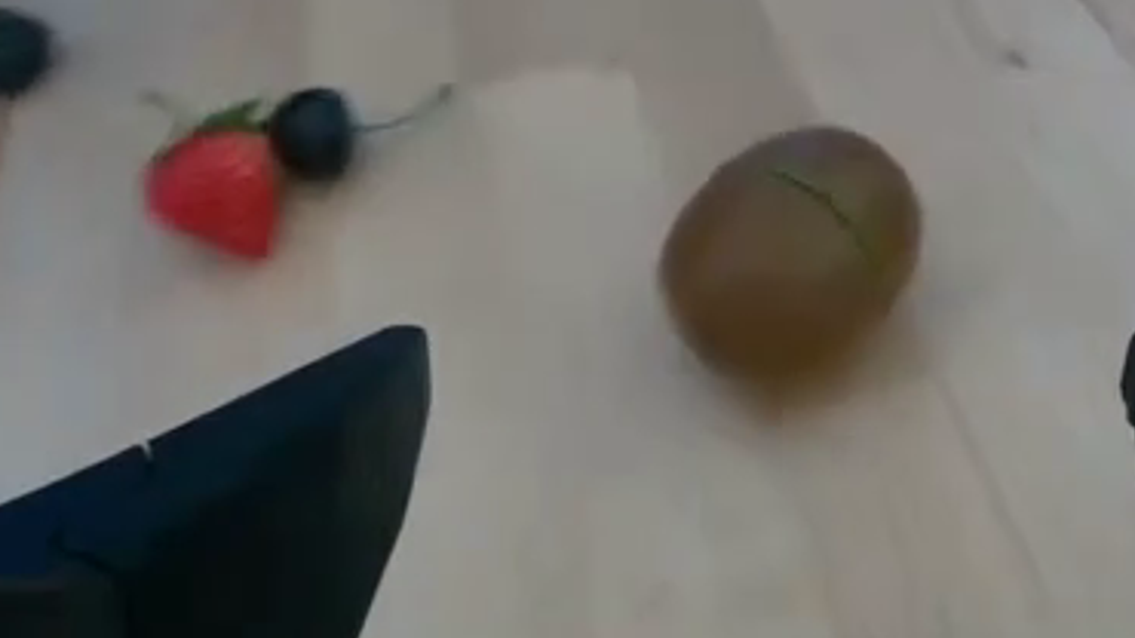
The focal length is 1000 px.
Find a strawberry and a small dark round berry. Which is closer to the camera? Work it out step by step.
Strawberry: at (210, 176), depth ≈ 25.9 cm
Small dark round berry: at (13, 44), depth ≈ 30.5 cm
Compare the depths: 25.9 < 30.5
Closer to the camera: strawberry
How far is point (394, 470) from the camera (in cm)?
9.7
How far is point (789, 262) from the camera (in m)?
0.22
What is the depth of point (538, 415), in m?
0.24
